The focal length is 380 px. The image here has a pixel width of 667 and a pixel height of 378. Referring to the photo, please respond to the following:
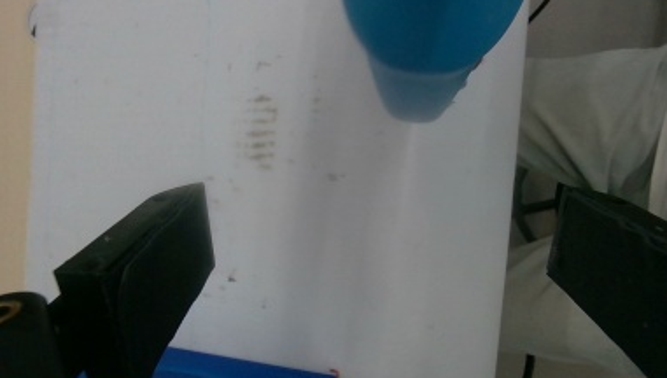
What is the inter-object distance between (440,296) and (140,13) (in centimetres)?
41.2

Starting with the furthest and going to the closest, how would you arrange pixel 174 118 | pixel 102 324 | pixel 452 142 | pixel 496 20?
pixel 174 118 > pixel 452 142 > pixel 496 20 > pixel 102 324

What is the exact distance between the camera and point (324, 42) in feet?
1.182

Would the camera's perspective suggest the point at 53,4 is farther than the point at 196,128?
Yes

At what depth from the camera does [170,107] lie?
39.1 cm

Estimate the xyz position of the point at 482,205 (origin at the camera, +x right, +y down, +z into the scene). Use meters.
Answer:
(0.133, 0.015, 0.337)

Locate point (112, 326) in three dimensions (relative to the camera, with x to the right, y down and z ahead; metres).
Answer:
(-0.036, 0.023, 0.063)

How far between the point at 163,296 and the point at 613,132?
0.503 metres

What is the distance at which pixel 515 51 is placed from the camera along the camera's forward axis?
33.0 cm

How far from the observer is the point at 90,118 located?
40.9 centimetres

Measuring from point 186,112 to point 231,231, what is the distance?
0.129 metres

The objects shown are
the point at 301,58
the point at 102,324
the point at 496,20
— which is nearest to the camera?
the point at 102,324

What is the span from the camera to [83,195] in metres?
0.412

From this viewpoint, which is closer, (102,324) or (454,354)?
(102,324)

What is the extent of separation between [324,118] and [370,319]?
0.195 m

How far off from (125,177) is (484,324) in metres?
0.384

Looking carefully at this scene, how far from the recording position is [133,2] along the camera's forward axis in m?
0.397

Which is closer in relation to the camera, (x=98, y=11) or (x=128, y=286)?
(x=128, y=286)

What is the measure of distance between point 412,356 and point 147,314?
1.071 ft

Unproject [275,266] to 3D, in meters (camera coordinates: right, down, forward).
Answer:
(-0.056, 0.076, 0.373)

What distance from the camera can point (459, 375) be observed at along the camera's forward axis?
34.3 centimetres

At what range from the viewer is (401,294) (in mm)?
351

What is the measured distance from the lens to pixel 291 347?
1.218ft
